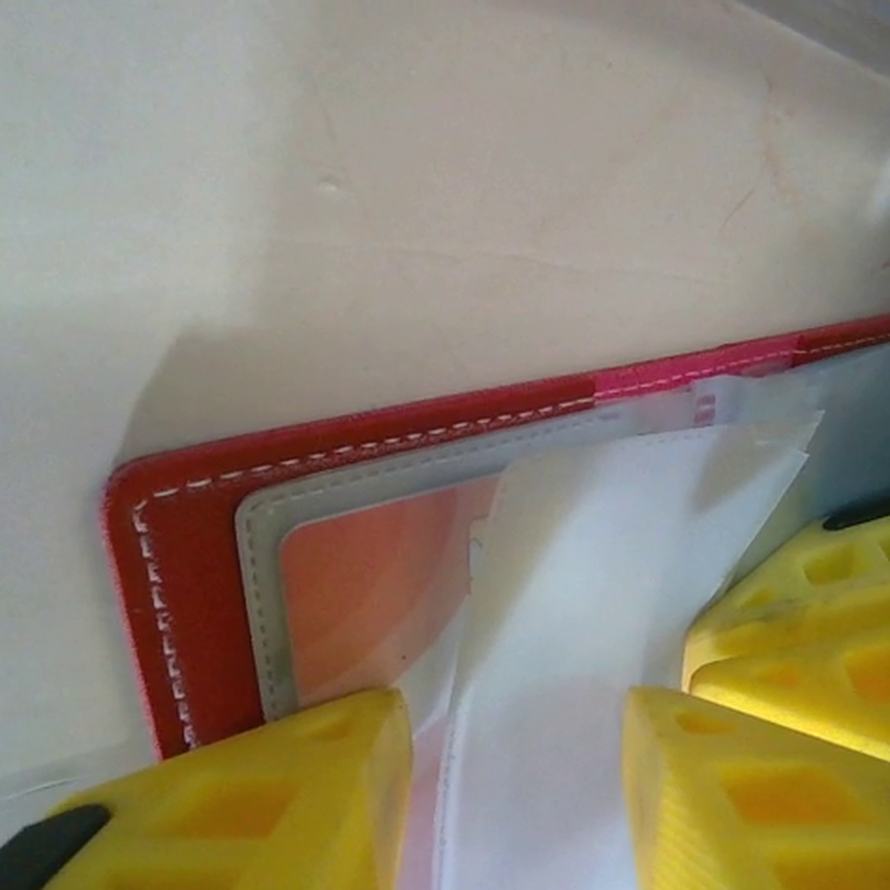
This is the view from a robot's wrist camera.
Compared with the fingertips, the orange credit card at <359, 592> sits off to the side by 18 millimetres to the left.
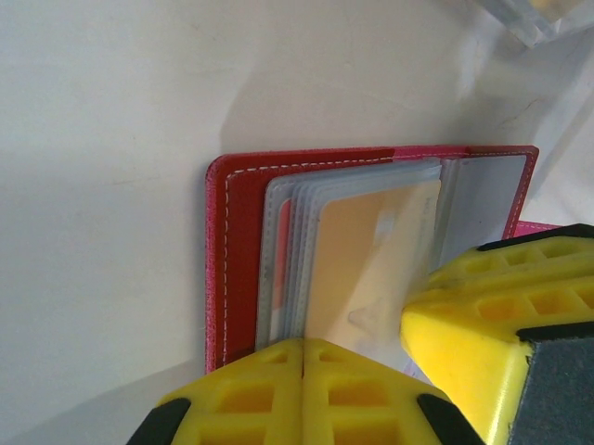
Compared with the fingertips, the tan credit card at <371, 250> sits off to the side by 19 millimetres to the right.
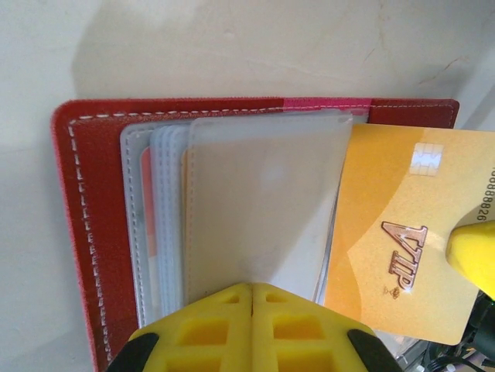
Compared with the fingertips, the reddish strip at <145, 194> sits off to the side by 25 millimetres to the left.
